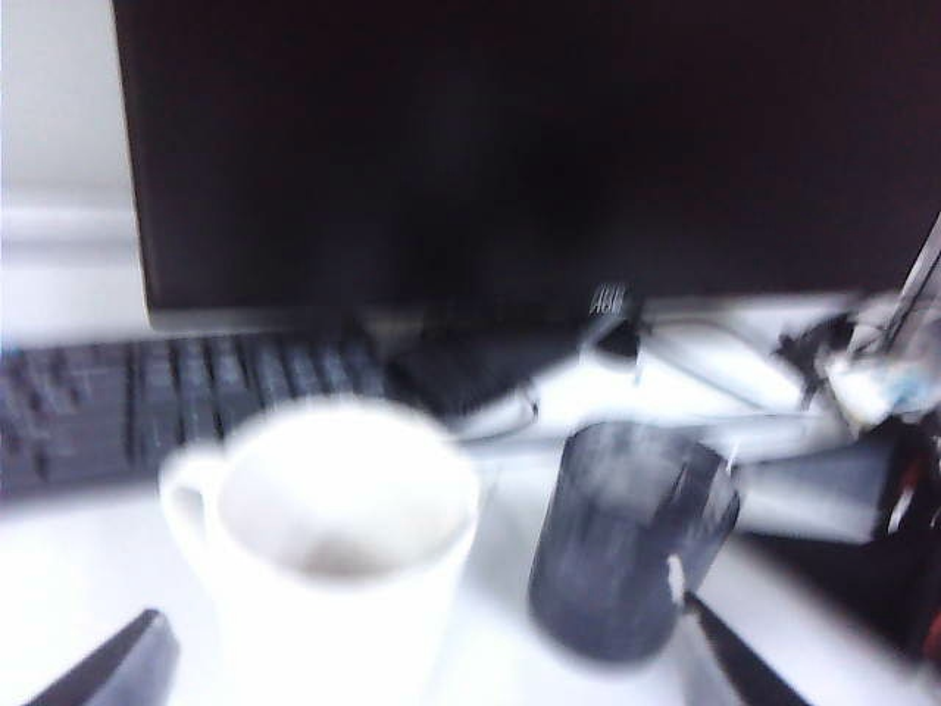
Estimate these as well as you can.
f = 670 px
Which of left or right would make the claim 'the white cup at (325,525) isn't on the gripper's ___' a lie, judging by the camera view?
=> left
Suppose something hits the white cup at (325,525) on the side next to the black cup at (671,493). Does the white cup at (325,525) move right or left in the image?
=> left
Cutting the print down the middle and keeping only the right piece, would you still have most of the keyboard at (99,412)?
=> no
